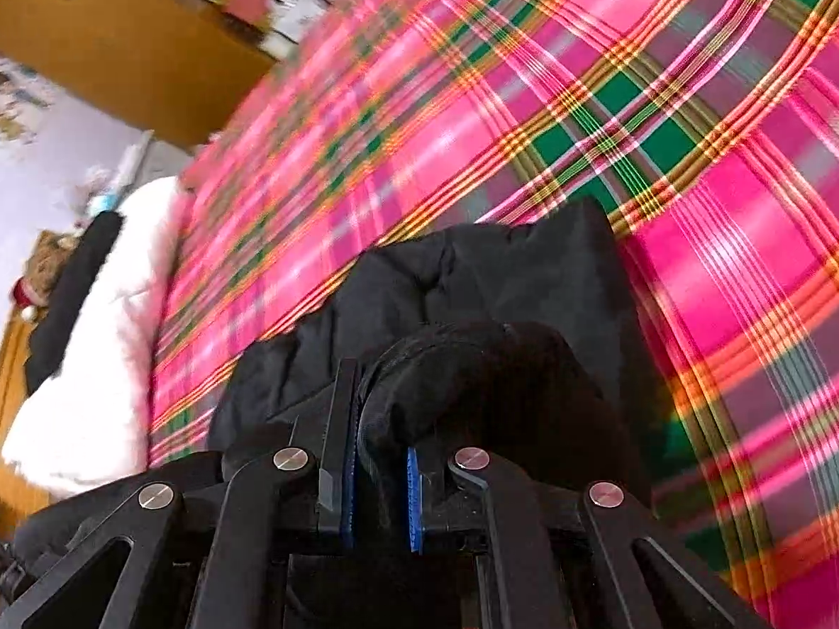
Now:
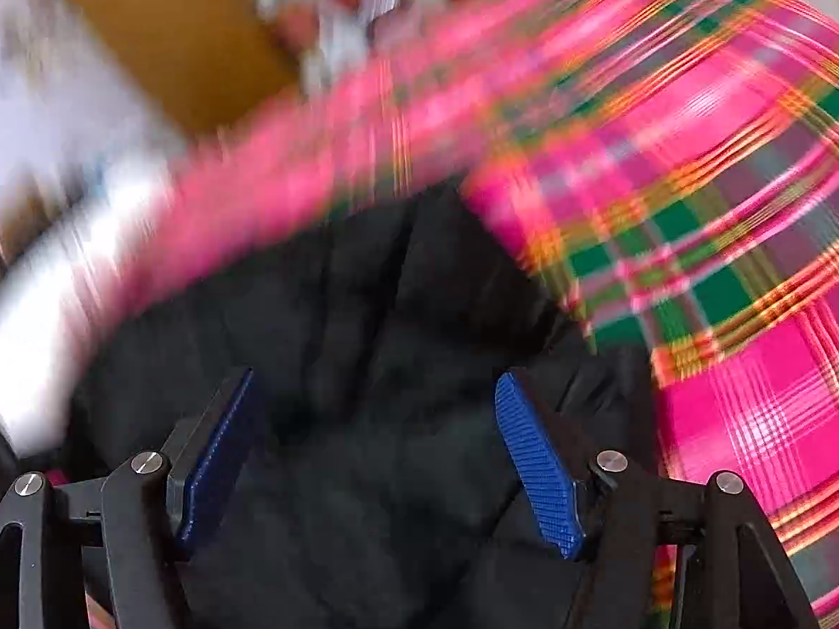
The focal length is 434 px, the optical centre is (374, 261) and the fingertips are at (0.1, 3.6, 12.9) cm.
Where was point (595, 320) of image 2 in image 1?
[567, 189]
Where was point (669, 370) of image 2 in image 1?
[637, 216]
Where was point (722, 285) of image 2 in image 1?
[667, 136]
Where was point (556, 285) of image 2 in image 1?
[528, 169]
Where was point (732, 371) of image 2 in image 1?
[690, 206]
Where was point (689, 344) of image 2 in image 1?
[648, 192]
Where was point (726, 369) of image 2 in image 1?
[684, 205]
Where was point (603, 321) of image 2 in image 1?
[574, 189]
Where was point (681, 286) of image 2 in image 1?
[631, 146]
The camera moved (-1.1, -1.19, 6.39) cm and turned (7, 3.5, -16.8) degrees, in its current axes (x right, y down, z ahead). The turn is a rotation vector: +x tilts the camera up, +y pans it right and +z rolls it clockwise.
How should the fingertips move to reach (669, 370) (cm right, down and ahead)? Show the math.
In image 1: (637, 216)
Lens distortion: too large to triangulate
Depth ≈ 21.2 cm
Right of the camera ≈ 17.9 cm
Down from the camera ≈ 6.6 cm
From the fingertips = (right, down, depth) - fingertips = (17.9, 6.6, 21.2) - (0.1, 3.6, 12.9) = (17.8, 3.0, 8.3) cm
If I closed now, would that point be between the fingertips? no
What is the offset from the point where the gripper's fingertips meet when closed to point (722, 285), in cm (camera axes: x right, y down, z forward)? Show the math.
In image 1: (667, 136)
Lens distortion: too large to triangulate
Depth ≈ 21.4 cm
Right of the camera ≈ 22.6 cm
Down from the camera ≈ 1.6 cm
From the fingertips = (right, down, depth) - fingertips = (22.6, 1.6, 21.4) - (0.1, 3.6, 12.9) = (22.5, -2.0, 8.5) cm
If I closed now, would that point be between the fingertips? no
